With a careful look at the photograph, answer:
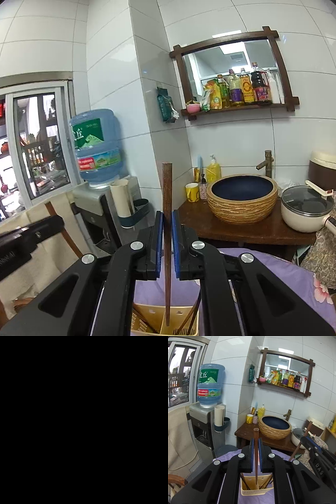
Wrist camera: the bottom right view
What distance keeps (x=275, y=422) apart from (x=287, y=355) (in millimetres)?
956

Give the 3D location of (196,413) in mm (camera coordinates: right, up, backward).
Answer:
(-532, 57, -618)

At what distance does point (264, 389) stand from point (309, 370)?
733 millimetres

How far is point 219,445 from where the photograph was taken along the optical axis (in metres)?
0.884

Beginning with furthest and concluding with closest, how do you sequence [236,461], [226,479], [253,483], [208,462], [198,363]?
1. [208,462]
2. [198,363]
3. [253,483]
4. [236,461]
5. [226,479]

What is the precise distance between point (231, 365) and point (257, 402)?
63.1 centimetres

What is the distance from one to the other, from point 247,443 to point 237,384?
25.61 inches

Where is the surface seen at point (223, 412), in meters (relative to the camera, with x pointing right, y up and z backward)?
(-0.242, 0.062, -0.646)

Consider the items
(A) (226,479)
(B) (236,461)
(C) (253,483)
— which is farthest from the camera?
(C) (253,483)

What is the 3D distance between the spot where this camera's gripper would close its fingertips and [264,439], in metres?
0.693

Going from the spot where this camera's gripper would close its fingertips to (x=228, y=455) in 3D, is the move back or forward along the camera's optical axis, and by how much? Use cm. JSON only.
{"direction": "forward", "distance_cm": 39.5}

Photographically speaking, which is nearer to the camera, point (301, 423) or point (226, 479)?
point (226, 479)

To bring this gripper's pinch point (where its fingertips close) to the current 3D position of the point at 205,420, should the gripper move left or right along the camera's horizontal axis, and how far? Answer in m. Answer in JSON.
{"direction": "left", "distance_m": 0.403}

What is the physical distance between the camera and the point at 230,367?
0.657m

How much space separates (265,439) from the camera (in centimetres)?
80.1

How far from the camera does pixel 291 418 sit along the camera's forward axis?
41.07 inches

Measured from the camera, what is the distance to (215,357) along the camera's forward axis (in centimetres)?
65.2

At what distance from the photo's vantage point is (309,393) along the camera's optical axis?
2.633 ft

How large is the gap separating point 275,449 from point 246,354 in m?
0.995

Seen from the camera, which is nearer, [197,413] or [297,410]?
[197,413]

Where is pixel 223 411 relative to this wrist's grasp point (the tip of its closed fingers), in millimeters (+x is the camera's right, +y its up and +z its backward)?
(-246, 106, -514)

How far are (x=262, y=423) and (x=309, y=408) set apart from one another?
74.9 centimetres

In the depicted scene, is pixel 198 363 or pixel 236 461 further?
pixel 198 363

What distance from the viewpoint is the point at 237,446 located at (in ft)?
3.328

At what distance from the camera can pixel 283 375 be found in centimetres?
82.1

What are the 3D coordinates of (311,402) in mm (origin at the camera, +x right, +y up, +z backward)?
(836, 245, -869)

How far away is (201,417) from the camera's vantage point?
0.606 meters
